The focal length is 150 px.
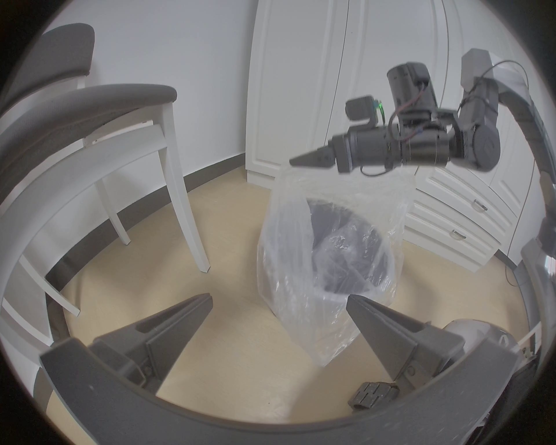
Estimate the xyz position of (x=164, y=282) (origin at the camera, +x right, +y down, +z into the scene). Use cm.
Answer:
(-33.5, 17.4, 36.3)

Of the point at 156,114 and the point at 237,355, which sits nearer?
the point at 156,114

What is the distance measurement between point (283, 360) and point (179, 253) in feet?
1.44

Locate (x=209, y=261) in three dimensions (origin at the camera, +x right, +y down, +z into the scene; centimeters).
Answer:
(-21.5, 12.2, 44.4)

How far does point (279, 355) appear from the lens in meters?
0.27

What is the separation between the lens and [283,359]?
0.26m

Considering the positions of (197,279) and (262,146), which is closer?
(197,279)

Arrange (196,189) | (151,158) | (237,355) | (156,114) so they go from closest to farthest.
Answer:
(156,114) < (237,355) < (151,158) < (196,189)

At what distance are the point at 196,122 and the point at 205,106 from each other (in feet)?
0.33

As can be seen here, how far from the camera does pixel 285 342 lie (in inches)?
11.59

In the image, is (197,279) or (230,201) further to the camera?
(230,201)

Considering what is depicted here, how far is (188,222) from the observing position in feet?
0.97

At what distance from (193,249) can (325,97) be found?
68.8 cm

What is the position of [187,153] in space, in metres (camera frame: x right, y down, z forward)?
(-0.454, -0.353, 0.648)

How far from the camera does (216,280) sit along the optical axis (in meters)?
0.40

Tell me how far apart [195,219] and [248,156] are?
432mm

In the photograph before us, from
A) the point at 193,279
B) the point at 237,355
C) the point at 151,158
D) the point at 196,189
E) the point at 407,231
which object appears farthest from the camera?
the point at 196,189

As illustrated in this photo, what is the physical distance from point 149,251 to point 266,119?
73.1 cm

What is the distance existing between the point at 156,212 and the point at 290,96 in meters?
0.79

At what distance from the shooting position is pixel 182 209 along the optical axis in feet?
0.88

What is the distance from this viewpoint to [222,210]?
65.2cm

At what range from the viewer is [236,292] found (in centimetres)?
38.1

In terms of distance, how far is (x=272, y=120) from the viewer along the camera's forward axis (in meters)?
0.60
